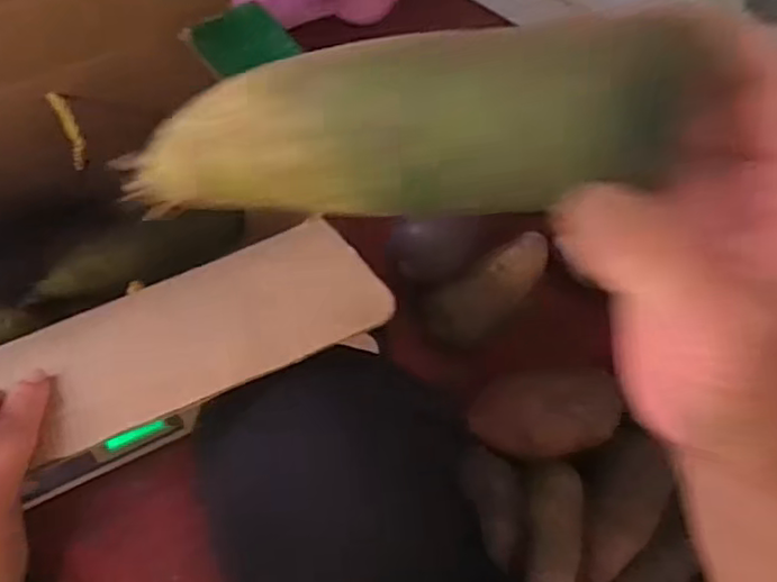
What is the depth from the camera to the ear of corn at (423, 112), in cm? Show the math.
Edge pixels: (126, 158), (712, 92)
Physical span parallel to the image plane: about 17.5 cm
Span in pixels = sqrt((712 - 126)^2 + (158 - 92)^2) = 590 px
Focal length: about 700 px
Distance from the camera = focal length * physical span / span in pixels = 700 * 17.5 / 590 = 20.8 cm
